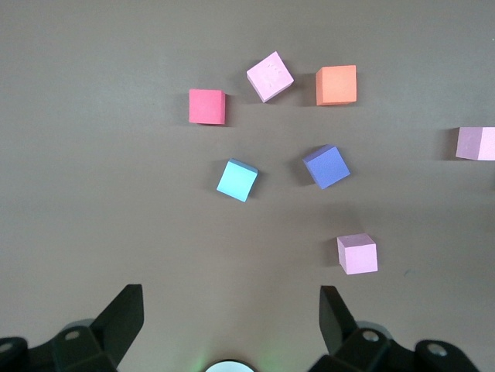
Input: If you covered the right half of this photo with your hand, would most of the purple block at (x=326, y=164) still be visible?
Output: no
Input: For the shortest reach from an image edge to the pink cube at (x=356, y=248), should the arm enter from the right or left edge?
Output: right
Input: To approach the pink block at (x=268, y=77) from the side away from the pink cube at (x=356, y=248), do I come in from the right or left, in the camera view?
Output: left
